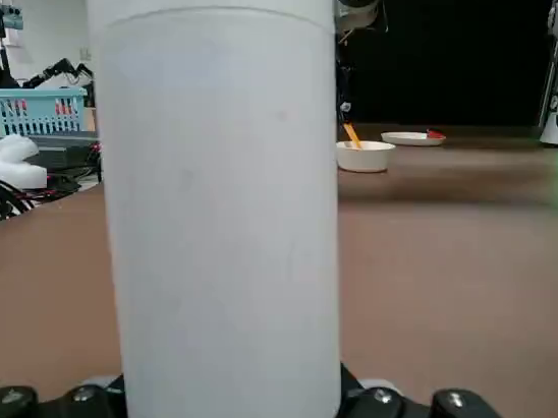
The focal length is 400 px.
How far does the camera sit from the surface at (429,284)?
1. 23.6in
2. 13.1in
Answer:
2. 13.1in
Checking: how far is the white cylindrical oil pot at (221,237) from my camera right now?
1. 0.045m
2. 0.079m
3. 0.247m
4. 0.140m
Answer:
2. 0.079m
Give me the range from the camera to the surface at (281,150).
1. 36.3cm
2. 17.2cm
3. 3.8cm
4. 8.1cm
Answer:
4. 8.1cm
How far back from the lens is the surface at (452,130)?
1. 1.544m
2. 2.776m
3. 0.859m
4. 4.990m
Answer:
1. 1.544m
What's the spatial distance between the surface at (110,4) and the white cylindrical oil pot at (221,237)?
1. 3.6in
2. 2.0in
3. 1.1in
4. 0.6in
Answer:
2. 2.0in
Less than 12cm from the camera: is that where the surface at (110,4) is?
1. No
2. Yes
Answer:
2. Yes
